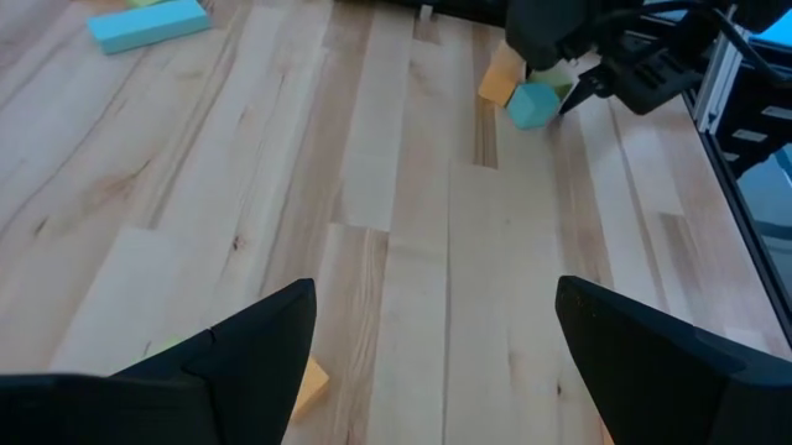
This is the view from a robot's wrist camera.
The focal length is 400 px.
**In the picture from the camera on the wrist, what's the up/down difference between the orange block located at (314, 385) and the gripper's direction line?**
You need 91mm down.

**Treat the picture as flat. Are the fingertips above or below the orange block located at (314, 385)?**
In the picture, the fingertips are above the orange block located at (314, 385).

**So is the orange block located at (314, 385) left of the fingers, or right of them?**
For the orange block located at (314, 385), it's left.

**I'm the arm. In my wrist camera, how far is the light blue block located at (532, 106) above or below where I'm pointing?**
A correction of 34mm up.

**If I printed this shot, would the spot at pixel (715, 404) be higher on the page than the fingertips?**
No.

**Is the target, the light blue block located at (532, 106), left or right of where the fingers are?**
I'd say right.

